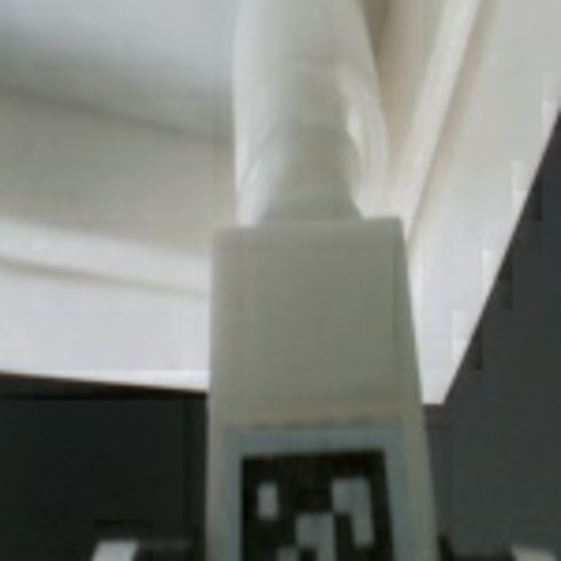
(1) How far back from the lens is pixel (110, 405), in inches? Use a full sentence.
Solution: In this image, the depth of pixel (110, 405) is roughly 7.8 inches.
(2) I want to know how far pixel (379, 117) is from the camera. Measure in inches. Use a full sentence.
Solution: In this image, the depth of pixel (379, 117) is roughly 4.3 inches.
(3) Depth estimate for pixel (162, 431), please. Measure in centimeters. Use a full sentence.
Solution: Looking through the camera, pixel (162, 431) is about 20.6 centimeters away.
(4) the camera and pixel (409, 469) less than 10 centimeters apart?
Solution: yes
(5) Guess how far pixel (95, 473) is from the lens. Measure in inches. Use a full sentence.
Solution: Pixel (95, 473) appears at a camera distance of 8.4 inches.
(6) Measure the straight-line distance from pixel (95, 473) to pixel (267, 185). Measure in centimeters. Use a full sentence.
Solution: From pixel (95, 473) to pixel (267, 185) it is 14.4 centimeters.
